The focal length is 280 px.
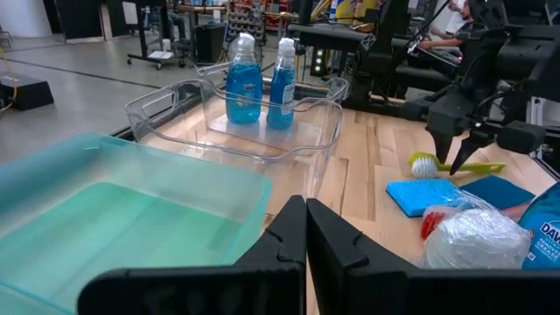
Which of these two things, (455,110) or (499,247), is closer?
(499,247)

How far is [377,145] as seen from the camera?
21.79 inches

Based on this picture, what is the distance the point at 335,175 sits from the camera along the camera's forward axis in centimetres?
45.9

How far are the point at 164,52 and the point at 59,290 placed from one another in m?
3.918

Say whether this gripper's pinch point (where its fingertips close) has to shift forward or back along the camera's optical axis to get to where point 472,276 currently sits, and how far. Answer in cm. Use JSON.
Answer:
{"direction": "back", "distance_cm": 7.4}

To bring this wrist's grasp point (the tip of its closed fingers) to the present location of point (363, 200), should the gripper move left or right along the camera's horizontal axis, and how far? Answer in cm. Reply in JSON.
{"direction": "right", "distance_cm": 10.7}

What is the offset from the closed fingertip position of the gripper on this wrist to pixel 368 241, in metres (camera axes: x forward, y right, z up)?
(-0.040, 0.011, -0.001)

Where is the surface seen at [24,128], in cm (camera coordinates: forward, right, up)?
(210.5, -194.0, 24.3)

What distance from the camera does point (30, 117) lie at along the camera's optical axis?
2237 millimetres

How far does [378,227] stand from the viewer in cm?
36.7

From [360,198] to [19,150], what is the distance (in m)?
2.350

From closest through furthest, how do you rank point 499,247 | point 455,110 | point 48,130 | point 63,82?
point 499,247 < point 455,110 < point 48,130 < point 63,82

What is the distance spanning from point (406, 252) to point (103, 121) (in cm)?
253.8

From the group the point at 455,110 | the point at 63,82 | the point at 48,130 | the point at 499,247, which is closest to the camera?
the point at 499,247

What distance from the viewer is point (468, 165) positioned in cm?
48.1

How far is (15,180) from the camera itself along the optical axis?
30.4 cm

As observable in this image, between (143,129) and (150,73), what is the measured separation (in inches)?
126.78

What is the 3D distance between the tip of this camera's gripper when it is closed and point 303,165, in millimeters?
293

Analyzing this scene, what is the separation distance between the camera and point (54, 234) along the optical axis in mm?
303

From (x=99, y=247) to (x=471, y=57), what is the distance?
51.5 centimetres

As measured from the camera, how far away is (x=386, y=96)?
72.2 centimetres

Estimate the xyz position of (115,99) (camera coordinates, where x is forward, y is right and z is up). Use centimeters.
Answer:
(260.9, -155.2, 56.8)

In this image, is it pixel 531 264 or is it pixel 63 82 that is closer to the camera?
pixel 531 264

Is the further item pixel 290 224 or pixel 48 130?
pixel 48 130

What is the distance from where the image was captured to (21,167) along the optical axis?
1.013 ft

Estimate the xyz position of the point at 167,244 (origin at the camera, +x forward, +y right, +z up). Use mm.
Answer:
(303, -123, -90)

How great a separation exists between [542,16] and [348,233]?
425mm
